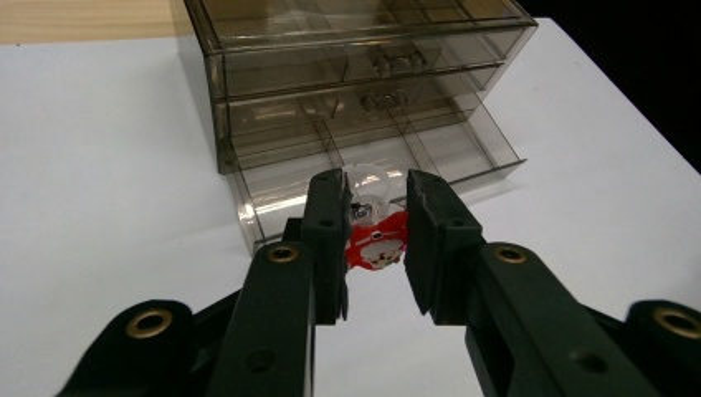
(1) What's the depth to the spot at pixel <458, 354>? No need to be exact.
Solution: 0.23 m
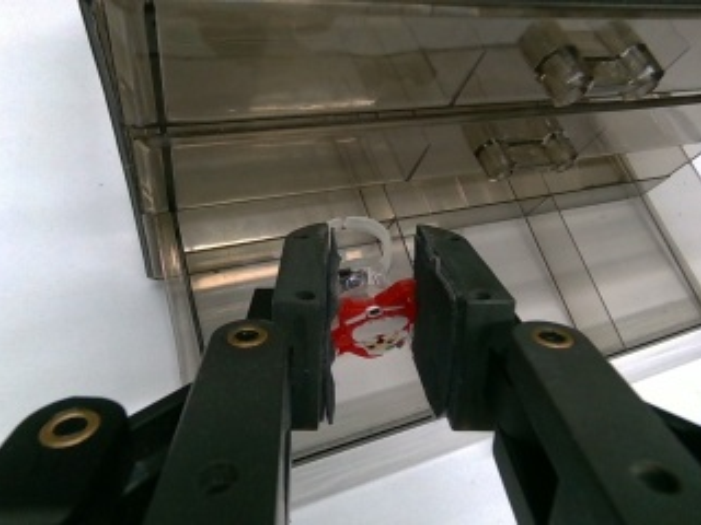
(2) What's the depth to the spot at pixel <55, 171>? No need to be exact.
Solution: 0.16 m
